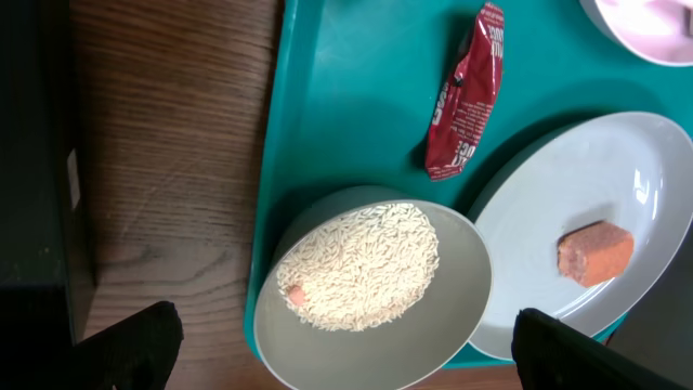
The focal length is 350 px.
Has the spot at [471, 248] got more than 11 cm of space between it and the camera?
Yes
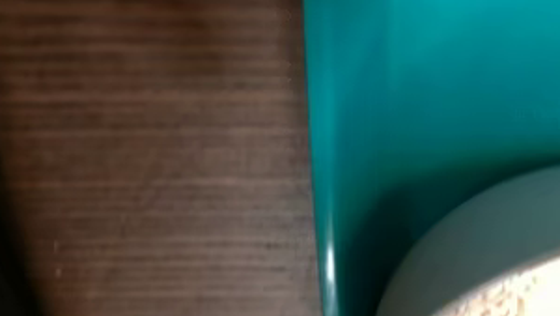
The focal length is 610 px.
Has the spot at [392, 83] got more than 20 cm of space between it and the camera?
No
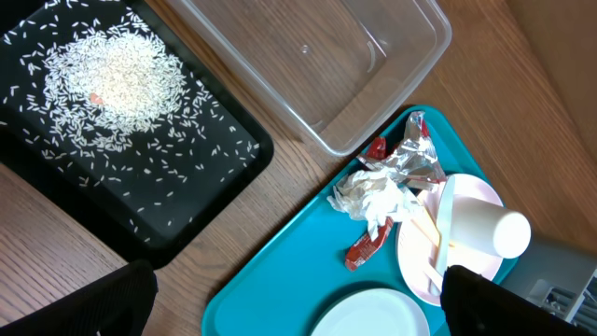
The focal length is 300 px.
Has the spot at [154, 41] got more than 20 cm of space between it and the camera?
Yes
